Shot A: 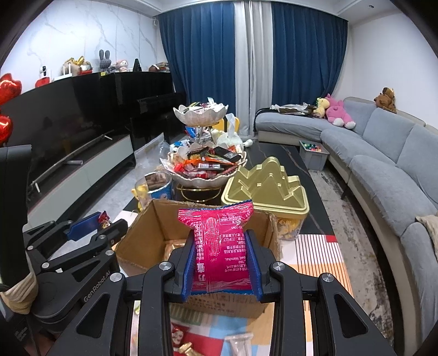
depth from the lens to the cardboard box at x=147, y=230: 0.3 m
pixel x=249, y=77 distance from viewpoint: 2.1 m
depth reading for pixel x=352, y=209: 1.0 m
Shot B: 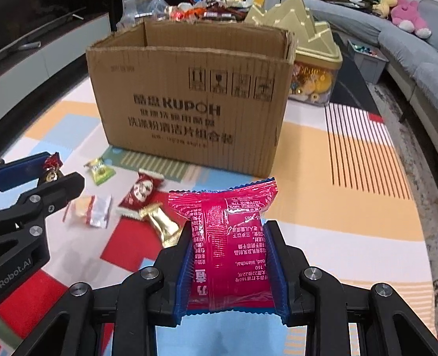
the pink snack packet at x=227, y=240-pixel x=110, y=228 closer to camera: the pink snack packet at x=227, y=240
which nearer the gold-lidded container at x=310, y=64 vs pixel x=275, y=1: the gold-lidded container at x=310, y=64
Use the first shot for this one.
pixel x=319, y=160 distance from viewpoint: 1.4 m
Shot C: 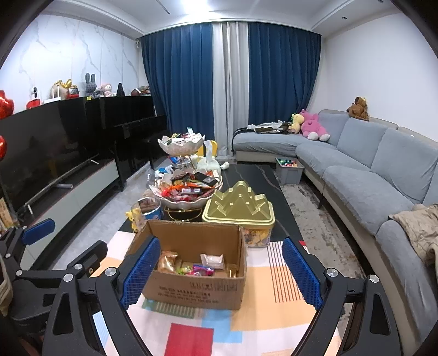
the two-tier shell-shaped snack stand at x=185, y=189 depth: 0.6 m
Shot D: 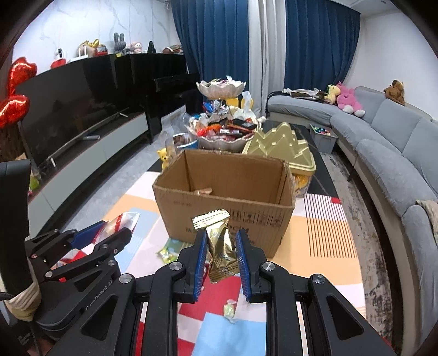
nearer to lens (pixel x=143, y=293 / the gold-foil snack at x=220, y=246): pixel x=143, y=293
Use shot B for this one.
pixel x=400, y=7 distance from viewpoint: 1.3 m
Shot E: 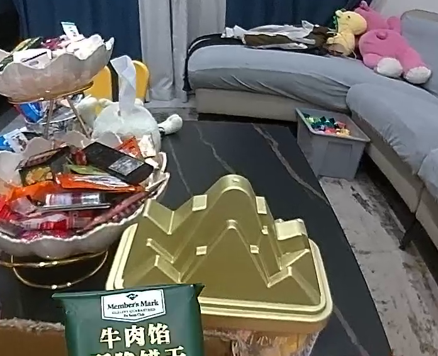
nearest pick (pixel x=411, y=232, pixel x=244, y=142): pixel x=244, y=142
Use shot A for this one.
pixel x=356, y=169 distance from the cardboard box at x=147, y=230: 1.2 m
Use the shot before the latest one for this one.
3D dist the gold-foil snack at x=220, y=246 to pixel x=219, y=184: 0.3 m
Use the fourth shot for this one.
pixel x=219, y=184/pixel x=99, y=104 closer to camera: pixel x=219, y=184
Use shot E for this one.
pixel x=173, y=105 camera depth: 2.4 m
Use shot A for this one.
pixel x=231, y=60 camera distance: 1.9 m
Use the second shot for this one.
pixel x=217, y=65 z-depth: 0.2 m
